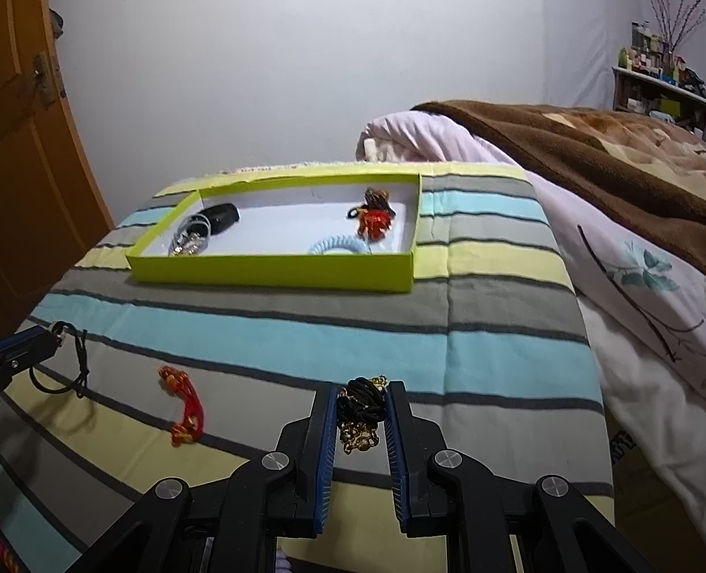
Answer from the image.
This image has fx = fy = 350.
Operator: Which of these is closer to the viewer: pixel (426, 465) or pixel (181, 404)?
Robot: Pixel (426, 465)
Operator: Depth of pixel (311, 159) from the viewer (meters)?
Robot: 1.364 m
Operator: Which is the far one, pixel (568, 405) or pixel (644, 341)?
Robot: Pixel (644, 341)
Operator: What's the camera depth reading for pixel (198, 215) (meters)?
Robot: 0.356 m
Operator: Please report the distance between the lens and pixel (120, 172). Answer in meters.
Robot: 1.138 m
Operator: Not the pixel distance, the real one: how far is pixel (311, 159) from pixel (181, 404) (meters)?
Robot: 1.311 m
